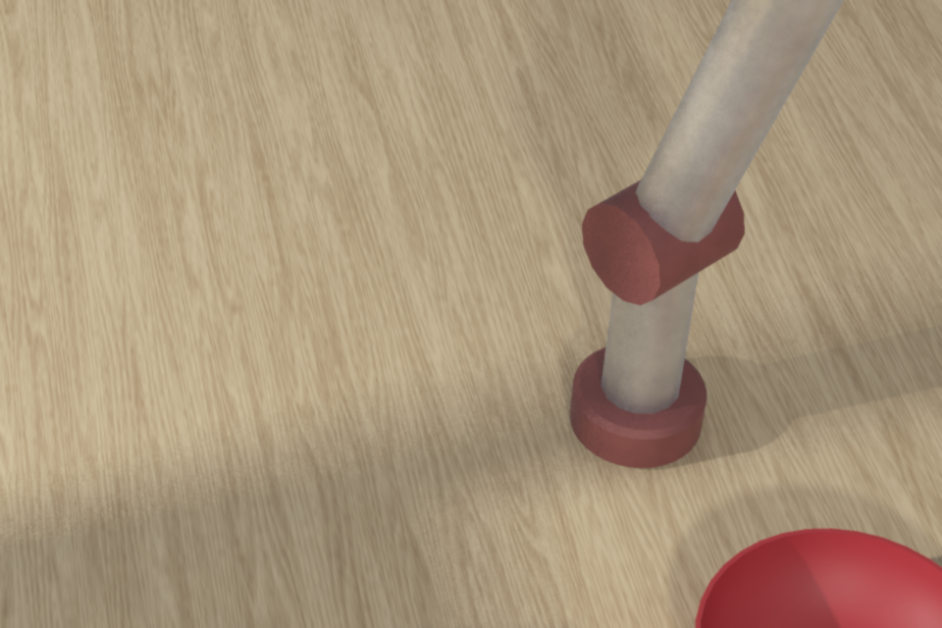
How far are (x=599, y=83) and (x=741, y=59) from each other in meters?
0.533

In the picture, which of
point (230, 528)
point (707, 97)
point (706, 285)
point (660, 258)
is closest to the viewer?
point (707, 97)

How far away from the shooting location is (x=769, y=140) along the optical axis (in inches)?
59.17

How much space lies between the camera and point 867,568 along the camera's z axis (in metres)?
1.169

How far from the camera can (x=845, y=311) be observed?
1.372 meters

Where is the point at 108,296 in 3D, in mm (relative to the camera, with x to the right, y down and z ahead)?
(-246, -12, 1352)

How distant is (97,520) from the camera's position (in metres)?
1.211

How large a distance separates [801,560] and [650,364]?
0.490 feet

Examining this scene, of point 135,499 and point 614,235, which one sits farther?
point 135,499

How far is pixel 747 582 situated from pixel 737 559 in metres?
0.021

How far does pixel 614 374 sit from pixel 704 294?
6.59 inches

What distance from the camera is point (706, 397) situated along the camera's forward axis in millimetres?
1264

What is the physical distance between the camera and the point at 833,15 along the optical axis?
99.2 cm

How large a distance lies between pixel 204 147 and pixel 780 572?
0.556m

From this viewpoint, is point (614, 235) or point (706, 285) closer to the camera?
point (614, 235)

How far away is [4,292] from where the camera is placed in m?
1.350

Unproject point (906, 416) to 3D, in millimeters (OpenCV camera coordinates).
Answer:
(284, 67, 1302)

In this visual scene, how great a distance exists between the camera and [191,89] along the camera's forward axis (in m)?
1.518

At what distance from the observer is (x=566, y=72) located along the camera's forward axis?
1554 millimetres

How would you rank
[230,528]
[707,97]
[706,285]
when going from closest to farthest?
[707,97], [230,528], [706,285]

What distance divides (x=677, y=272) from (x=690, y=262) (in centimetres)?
1.1

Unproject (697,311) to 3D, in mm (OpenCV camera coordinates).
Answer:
(155, -2, 1365)
